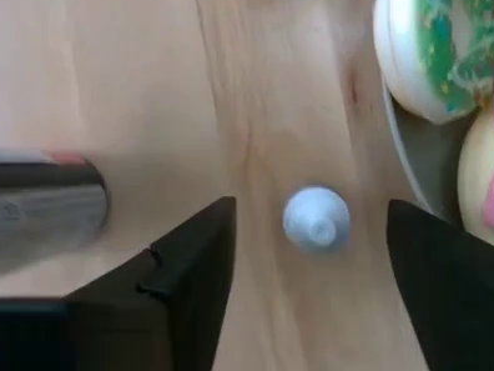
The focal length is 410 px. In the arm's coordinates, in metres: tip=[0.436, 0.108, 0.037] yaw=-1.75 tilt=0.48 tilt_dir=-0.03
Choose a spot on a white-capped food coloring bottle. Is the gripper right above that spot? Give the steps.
White-capped food coloring bottle: pixel (316, 219)
Where the gripper would land: (320, 220)
Error right in the picture: about -0.001 m
Error up in the picture: about 0.001 m
Picture right, in the arm's axes = (cos(yaw), sin(yaw)) = (cos(-1.75), sin(-1.75)) = (-0.178, -0.984)
Picture up, in the arm's axes = (-sin(yaw), cos(yaw)) = (0.984, -0.178)
Move = error right * picture right + error up * picture up = -0.001 * (-0.178, -0.984) + 0.001 * (0.984, -0.178) = (0.001, 0.001) m
Goal = tip + move = (0.436, 0.108) + (0.001, 0.001) = (0.437, 0.109) m
Length of the move = sqrt(0.001^2 + 0.001^2) = 0.001 m
Lined up (within 0.02 m)? 0.001 < 0.02, so yes
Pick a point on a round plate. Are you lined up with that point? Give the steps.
Round plate: pixel (418, 165)
Where the gripper would land: (320, 220)
Error right in the picture: about 0.027 m
Error up in the picture: about 0.015 m
Picture right, in the arm's axes = (cos(yaw), sin(yaw)) = (cos(-1.75), sin(-1.75)) = (-0.178, -0.984)
Picture up, in the arm's axes = (-sin(yaw), cos(yaw)) = (0.984, -0.178)
Move = error right * picture right + error up * picture up = 0.027 * (-0.178, -0.984) + 0.015 * (0.984, -0.178) = (0.010, -0.029) m
Goal = tip + move = (0.436, 0.108) + (0.010, -0.029) = (0.446, 0.079) m
Length of the move = sqrt(0.010^2 + (-0.029)^2) = 0.031 m
Lined up (within 0.02 m)? 0.031 >= 0.02, so no
